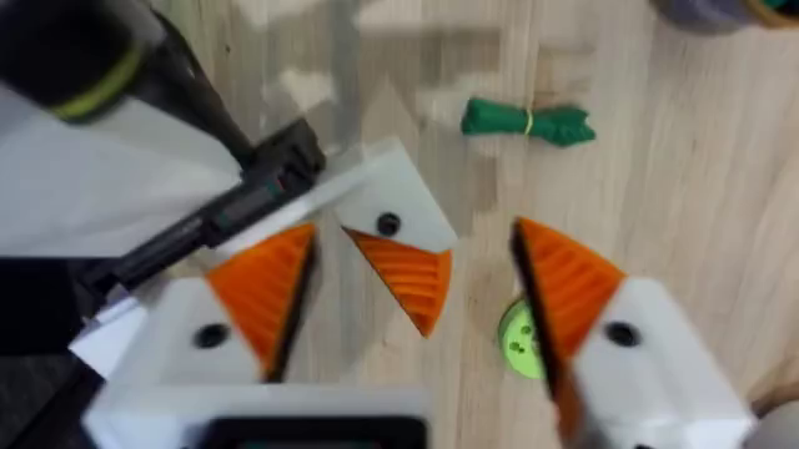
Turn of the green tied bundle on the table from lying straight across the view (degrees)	5
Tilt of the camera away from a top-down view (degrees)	21
